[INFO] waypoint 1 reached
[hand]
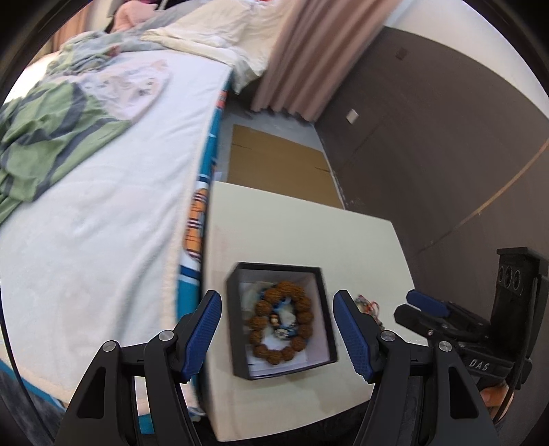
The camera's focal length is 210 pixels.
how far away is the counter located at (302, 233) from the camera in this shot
It's roughly 13.7 inches from the lens.
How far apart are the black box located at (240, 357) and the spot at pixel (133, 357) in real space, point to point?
I'd say 5.3 inches.
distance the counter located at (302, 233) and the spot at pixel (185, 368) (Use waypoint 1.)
My estimate is 11.8 inches.
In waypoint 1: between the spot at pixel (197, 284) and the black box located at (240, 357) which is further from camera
The spot at pixel (197, 284).
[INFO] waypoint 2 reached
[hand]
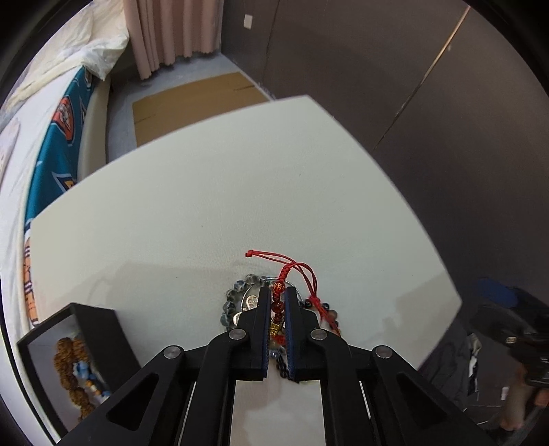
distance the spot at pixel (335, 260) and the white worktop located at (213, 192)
5.0 inches or so.
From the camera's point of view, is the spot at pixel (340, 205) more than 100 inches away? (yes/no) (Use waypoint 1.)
no
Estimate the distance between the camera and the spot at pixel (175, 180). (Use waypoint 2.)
Its depth is about 7.2 inches.
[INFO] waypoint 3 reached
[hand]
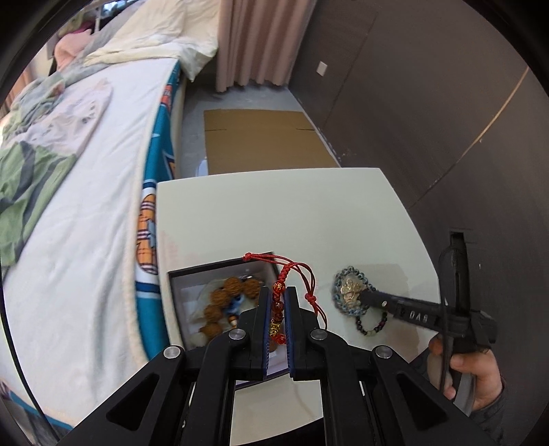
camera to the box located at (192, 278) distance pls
Roughly 7.4 inches.
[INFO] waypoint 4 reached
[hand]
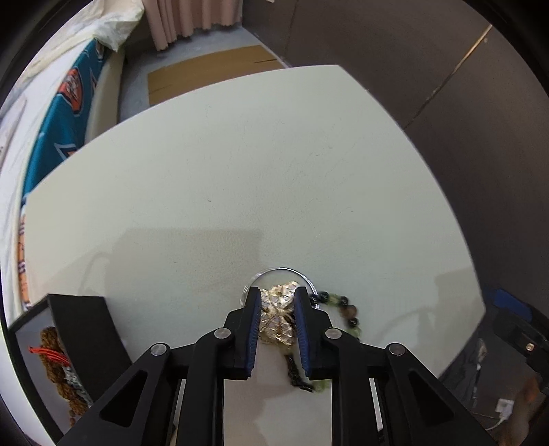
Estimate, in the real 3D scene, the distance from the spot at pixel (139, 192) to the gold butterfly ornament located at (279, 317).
Roughly 5.4 inches.
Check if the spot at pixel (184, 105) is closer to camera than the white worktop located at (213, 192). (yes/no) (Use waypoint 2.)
no
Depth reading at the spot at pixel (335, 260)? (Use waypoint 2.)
Its depth is about 7.1 inches.
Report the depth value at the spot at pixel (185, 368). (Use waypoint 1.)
Close to 2.4 inches.
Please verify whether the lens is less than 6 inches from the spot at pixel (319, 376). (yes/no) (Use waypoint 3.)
yes
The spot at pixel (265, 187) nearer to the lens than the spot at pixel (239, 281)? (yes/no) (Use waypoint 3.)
no
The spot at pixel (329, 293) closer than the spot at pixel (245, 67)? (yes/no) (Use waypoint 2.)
yes
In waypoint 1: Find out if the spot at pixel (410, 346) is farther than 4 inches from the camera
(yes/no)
no
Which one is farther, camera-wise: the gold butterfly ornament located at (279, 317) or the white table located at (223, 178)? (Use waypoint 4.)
That would be the white table.
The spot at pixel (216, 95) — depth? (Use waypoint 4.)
Around 6.5 inches.
